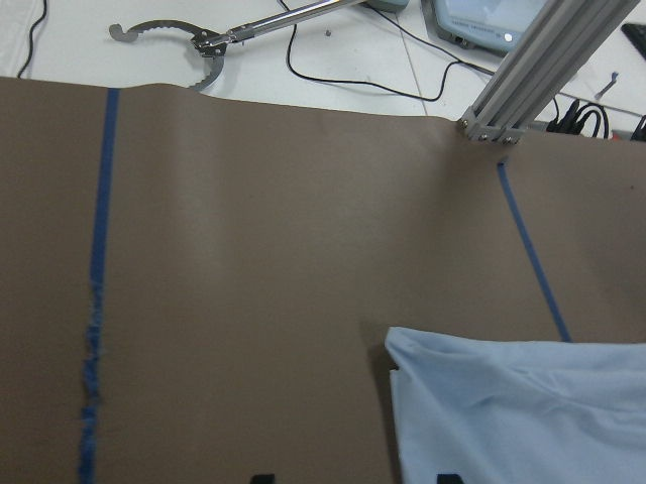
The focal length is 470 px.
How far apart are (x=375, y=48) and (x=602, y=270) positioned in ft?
1.55

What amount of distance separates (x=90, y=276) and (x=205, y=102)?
0.673 ft

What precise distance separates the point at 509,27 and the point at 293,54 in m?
0.41

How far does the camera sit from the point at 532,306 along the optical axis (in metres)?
0.44

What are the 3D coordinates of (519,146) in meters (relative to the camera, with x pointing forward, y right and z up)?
(0.547, 0.228, 0.114)

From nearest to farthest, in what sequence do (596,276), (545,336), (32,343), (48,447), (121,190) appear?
(48,447) < (32,343) < (121,190) < (545,336) < (596,276)

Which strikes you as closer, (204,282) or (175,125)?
(204,282)

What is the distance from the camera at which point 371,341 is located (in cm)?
38.1

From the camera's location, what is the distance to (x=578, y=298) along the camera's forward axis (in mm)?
458

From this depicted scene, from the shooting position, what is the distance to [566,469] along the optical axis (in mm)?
368

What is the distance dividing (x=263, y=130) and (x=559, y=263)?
325mm

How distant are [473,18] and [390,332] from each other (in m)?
0.67

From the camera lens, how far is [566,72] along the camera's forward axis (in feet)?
1.49

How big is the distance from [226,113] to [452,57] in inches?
19.12

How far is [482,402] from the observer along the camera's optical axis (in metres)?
0.38

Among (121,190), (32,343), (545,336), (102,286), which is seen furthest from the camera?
(545,336)

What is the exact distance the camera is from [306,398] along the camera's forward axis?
346 mm

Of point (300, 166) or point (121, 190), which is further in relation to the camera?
point (300, 166)

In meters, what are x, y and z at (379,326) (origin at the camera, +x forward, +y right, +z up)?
(0.389, 0.046, -0.068)

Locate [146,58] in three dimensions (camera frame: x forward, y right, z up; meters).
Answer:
(0.609, -0.229, 0.242)

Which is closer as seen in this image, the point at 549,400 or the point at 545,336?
the point at 549,400

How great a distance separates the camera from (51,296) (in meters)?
0.34

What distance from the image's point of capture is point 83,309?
337 mm
